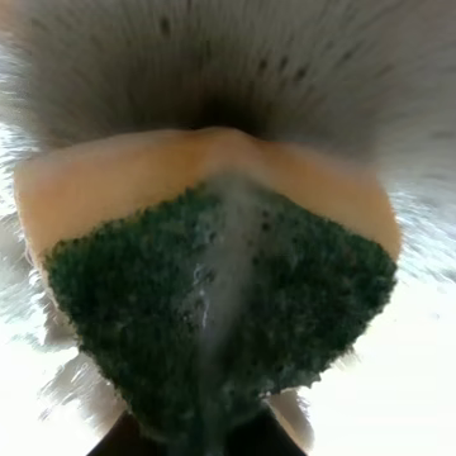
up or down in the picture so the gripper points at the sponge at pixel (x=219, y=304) Up.
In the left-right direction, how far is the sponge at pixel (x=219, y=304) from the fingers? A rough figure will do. Right: 5 mm.
